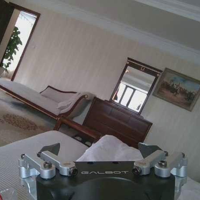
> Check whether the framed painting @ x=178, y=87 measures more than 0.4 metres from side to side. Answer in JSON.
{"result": true}
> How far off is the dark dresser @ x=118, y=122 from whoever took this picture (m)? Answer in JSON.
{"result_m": 3.20}
